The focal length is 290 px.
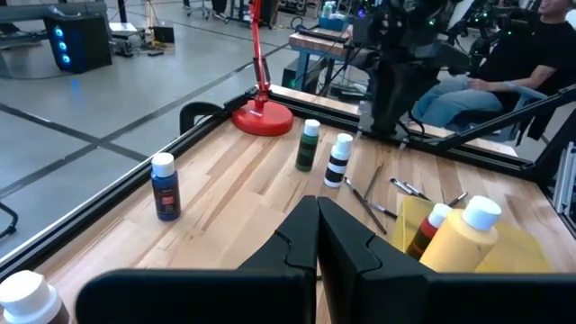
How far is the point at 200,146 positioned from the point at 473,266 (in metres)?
0.509

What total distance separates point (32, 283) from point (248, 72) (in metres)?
4.123

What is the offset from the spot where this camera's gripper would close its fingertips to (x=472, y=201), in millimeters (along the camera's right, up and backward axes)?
(177, -18, -187)

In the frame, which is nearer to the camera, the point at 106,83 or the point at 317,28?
the point at 317,28

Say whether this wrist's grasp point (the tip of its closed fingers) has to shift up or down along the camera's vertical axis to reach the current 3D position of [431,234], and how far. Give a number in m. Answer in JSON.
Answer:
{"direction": "down", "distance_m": 0.072}

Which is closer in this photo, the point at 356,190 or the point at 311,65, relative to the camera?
the point at 356,190

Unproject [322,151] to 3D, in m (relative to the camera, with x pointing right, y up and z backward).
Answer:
(0.074, 0.030, -0.660)

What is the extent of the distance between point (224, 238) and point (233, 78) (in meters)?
3.681

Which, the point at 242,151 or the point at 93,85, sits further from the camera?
the point at 93,85

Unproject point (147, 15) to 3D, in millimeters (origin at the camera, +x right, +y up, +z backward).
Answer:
(-2431, 2544, -4917)

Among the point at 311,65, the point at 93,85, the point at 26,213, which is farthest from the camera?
the point at 93,85

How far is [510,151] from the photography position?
778 mm

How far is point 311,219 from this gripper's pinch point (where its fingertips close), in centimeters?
2.5

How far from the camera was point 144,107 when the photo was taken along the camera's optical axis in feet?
9.386

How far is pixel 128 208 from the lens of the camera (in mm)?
438

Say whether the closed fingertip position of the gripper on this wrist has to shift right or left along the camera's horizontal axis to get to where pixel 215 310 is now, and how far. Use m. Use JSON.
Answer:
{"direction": "left", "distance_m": 0.019}

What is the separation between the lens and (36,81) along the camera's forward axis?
297.2 cm

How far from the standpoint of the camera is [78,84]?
10.116ft

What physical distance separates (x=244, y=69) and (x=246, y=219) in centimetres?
405.5

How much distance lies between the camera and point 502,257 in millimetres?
452

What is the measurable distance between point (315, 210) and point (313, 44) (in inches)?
77.54

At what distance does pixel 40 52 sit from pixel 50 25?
2.222 feet

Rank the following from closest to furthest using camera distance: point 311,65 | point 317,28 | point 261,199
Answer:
1. point 261,199
2. point 311,65
3. point 317,28

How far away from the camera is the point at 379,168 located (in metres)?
0.639

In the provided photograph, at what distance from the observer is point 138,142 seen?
233.9cm

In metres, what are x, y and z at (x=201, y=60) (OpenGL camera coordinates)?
(-1.299, 1.528, -4.254)

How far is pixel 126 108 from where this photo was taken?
278.9 cm
